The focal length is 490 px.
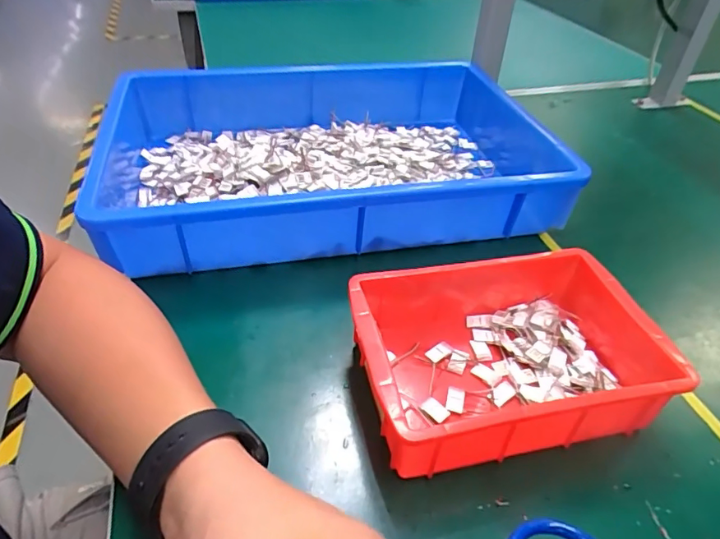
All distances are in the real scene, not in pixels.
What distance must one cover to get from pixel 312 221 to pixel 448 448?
20.3cm

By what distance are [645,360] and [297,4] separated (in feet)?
2.61

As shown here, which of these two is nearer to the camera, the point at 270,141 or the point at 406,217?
the point at 406,217

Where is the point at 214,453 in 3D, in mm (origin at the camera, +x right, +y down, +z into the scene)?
(-70, 88, 236)

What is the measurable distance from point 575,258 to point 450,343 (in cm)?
11.6

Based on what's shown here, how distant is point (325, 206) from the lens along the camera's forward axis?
38.4 cm

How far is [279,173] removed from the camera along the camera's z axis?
48.3cm

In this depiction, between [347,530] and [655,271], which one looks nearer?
[347,530]

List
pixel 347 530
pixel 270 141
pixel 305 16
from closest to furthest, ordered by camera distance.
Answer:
pixel 347 530
pixel 270 141
pixel 305 16

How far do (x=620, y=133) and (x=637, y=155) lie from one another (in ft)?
0.14

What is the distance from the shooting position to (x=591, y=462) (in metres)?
0.32

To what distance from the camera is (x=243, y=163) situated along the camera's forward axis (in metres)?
0.48

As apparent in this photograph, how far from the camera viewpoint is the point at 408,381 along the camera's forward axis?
350 mm

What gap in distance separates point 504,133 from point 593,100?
0.21m

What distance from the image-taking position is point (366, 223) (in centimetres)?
41.3

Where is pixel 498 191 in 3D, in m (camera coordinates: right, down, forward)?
(0.117, -0.066, 0.417)

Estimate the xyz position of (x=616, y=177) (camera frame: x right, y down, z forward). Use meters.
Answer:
(0.287, -0.104, 0.552)

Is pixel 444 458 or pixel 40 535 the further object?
pixel 40 535

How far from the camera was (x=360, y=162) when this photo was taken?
20.64 inches

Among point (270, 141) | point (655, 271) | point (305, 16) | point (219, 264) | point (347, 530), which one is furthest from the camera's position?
point (305, 16)

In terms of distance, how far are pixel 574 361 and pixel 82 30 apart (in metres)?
2.66

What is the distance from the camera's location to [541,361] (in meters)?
0.36

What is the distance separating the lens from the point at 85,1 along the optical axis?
2265 mm
